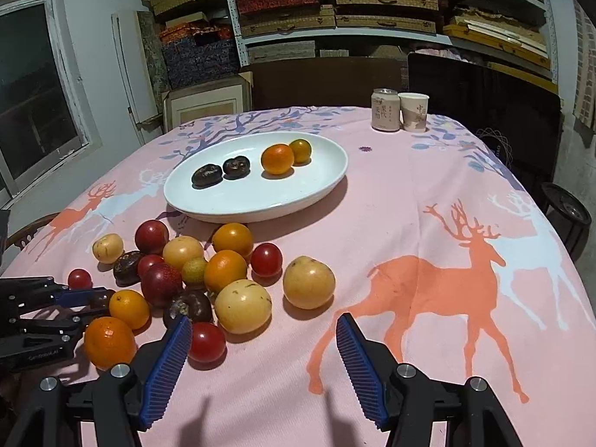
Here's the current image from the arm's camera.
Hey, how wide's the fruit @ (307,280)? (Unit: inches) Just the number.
1.5
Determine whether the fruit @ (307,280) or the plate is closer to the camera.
fruit
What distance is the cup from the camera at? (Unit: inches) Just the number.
17.2
